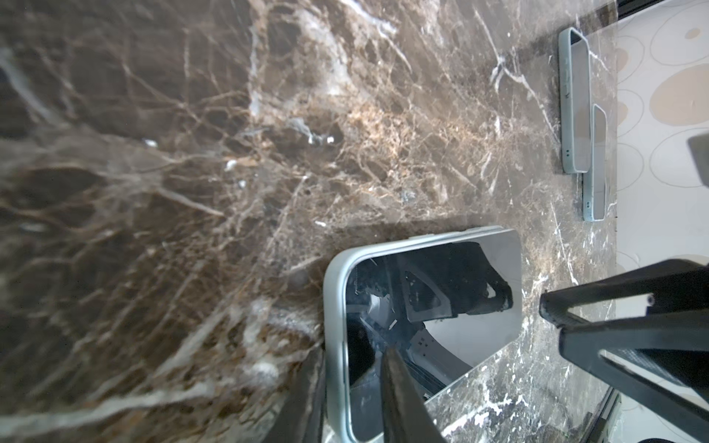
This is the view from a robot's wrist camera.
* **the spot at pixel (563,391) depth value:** 294 millimeters.
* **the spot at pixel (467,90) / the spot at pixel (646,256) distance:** 655 millimeters.
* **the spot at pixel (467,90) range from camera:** 164 millimeters.
